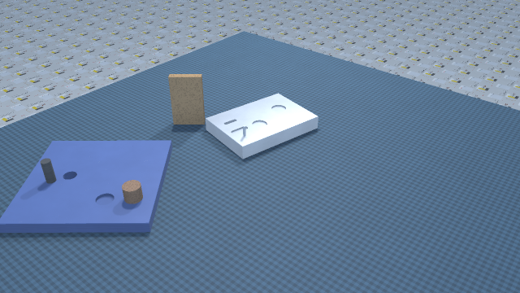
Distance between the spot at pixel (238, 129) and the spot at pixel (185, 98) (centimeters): 12cm
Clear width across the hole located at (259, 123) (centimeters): 3cm
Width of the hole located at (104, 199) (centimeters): 3cm
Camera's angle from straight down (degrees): 57°
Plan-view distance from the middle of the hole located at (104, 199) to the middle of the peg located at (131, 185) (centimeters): 4cm
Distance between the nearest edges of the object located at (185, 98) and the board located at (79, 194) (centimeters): 8cm
